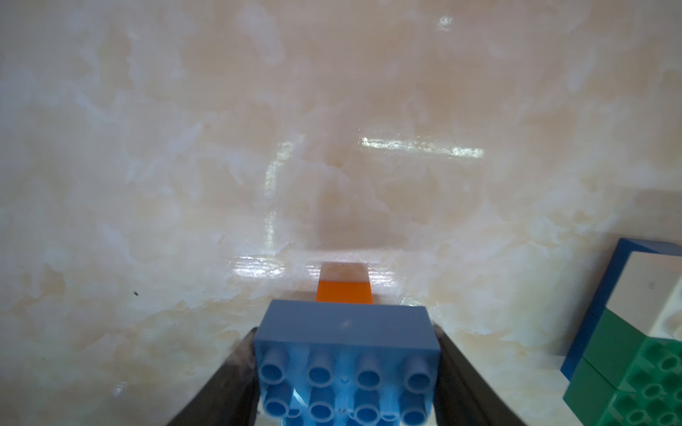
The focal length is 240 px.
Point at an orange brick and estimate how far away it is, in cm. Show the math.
Position in the image: (335, 291)
Opposite edges: (317, 290), (371, 293)
Size in pixels = √((371 − 317)² + (293 − 290)²) = 54 px
True size ≈ 3.2 cm
Depth = focal length × true size / size in pixels = 240 × 3.2 / 54 = 14.2 cm
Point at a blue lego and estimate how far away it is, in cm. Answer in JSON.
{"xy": [586, 332], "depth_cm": 15.3}
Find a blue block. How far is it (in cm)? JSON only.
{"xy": [346, 360], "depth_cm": 7.5}
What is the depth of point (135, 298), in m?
0.148
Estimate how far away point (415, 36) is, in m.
0.112
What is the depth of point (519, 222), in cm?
13.7
